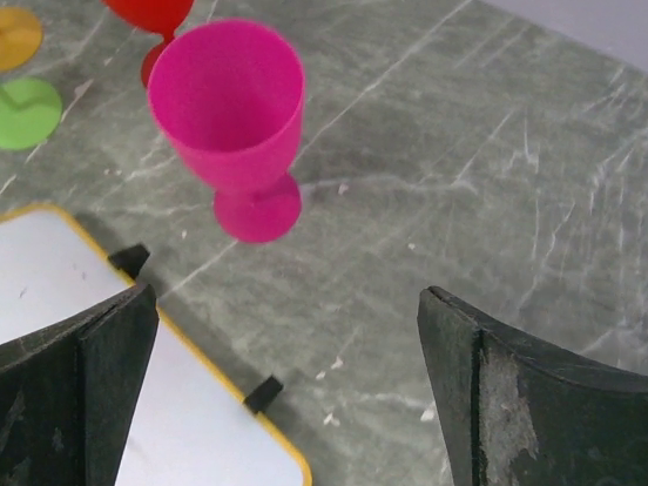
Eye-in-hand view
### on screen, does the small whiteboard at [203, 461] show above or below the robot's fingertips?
below

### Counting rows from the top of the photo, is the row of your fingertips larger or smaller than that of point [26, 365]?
smaller

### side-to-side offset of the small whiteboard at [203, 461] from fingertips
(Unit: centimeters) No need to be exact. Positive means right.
-6

